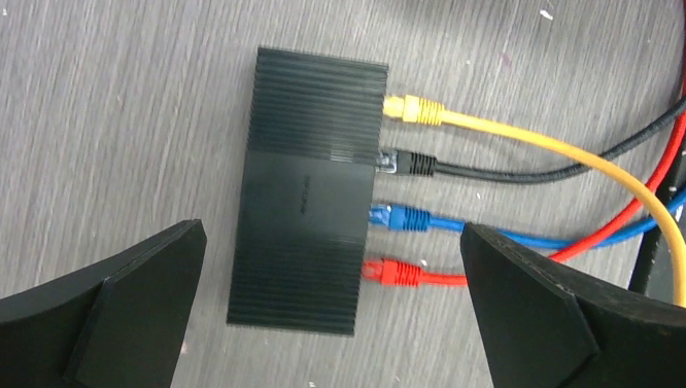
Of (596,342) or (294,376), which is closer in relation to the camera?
(596,342)

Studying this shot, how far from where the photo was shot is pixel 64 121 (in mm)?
231

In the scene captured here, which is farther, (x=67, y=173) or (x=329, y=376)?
(x=329, y=376)

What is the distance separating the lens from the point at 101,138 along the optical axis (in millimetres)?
234

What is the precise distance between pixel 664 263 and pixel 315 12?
0.845ft

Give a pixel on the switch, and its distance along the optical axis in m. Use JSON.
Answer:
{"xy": [305, 186], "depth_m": 0.221}

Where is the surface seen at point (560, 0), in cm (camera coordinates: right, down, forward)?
(12.6, -11.2, 25.2)

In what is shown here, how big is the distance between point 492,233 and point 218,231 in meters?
0.161

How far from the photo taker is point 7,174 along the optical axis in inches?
9.10

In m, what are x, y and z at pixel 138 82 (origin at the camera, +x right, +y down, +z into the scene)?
(-0.109, -0.059, 0.233)

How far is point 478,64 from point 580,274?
0.589ft

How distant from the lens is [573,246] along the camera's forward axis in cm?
25.1

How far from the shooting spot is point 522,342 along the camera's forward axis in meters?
0.104

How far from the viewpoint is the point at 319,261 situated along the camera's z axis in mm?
225

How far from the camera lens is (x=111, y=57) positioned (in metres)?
0.231

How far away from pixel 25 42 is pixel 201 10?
0.303 feet

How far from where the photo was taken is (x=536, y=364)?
0.097 m

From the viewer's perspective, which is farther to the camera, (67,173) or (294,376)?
(294,376)
